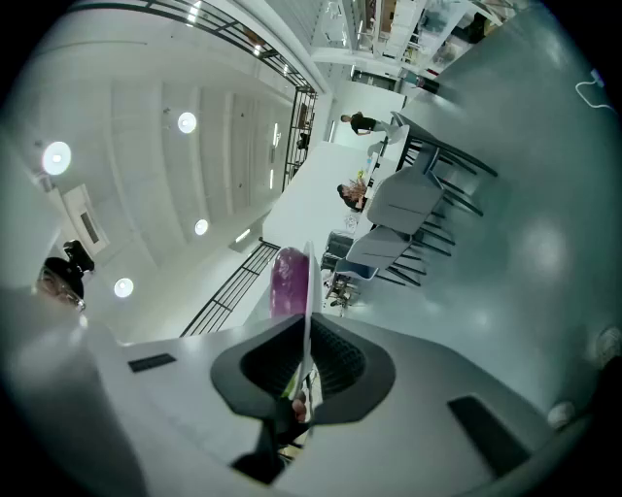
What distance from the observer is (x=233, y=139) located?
17.126ft

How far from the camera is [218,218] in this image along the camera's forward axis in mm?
6604

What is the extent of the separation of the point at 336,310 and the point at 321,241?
8.014ft

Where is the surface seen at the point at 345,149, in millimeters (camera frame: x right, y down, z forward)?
(975, -2544, 3470)

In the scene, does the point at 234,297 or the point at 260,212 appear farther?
the point at 260,212

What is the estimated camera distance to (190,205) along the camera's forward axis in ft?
15.645

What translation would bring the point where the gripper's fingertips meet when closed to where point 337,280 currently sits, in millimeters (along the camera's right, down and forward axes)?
(792, 909, 3809)

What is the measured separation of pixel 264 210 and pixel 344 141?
5726 mm

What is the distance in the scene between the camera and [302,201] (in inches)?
187.33

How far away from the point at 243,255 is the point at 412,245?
224.93 inches

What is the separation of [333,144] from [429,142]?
348.3cm

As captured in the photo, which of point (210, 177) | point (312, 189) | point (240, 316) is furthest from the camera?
point (210, 177)

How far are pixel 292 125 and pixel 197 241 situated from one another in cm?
621.7

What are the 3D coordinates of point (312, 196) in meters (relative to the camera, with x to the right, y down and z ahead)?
(0.110, -1.546, 4.548)

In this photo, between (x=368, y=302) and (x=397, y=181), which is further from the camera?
(x=368, y=302)

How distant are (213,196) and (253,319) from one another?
5.449 meters

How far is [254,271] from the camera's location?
17.100ft

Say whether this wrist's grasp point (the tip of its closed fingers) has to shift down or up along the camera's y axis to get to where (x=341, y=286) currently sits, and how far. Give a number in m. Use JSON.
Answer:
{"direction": "down", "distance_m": 1.091}

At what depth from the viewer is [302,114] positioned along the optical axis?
4.475 m

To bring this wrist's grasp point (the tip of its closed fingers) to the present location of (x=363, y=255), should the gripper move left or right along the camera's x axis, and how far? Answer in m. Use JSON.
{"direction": "right", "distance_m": 0.451}

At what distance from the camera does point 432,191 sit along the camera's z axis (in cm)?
68.7

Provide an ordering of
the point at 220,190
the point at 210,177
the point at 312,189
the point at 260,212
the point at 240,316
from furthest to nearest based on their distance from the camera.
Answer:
the point at 260,212, the point at 220,190, the point at 210,177, the point at 312,189, the point at 240,316

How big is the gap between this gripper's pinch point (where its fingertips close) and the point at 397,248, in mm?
1138

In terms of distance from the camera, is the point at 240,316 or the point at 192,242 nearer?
the point at 240,316

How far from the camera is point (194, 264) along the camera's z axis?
15.658 feet

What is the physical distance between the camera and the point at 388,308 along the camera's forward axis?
175.3cm

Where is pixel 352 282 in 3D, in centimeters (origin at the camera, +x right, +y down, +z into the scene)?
(118.9, 104.7, 387.9)
